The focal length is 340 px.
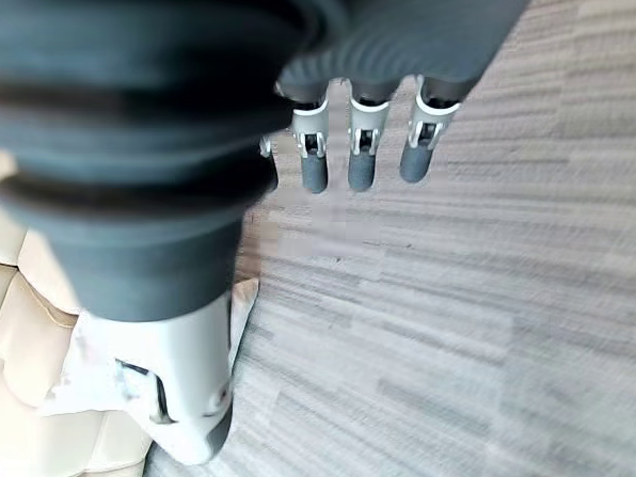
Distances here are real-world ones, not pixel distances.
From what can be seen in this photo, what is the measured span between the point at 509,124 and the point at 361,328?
0.494m

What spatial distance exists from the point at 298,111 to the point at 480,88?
0.728 m

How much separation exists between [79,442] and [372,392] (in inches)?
29.19

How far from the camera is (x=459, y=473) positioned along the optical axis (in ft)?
1.843

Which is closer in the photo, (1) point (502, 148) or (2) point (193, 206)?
(2) point (193, 206)

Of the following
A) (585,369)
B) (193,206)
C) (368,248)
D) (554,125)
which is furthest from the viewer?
(368,248)

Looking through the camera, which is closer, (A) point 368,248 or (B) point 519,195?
(B) point 519,195

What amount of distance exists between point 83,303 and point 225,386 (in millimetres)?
45

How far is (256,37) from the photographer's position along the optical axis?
5.3cm

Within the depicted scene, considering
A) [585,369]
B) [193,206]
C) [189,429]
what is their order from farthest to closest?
[585,369], [189,429], [193,206]

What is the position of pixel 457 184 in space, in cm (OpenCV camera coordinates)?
(27.8, -10.8, 70.2)

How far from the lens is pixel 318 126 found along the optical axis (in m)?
0.151

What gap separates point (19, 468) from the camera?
71.2 centimetres

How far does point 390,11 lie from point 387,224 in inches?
27.94

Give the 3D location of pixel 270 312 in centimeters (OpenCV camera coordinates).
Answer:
(-12.7, 19.8, 88.7)

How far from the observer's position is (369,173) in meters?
0.181

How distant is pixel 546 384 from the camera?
0.535 meters

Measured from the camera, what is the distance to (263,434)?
801 millimetres

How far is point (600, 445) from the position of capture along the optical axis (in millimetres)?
481

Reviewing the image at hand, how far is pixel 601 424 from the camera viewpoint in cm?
48.8

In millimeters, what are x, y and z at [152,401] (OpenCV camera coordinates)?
(-39, 38, 75)

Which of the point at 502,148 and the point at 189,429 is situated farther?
the point at 502,148

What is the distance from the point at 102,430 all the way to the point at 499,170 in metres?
1.111
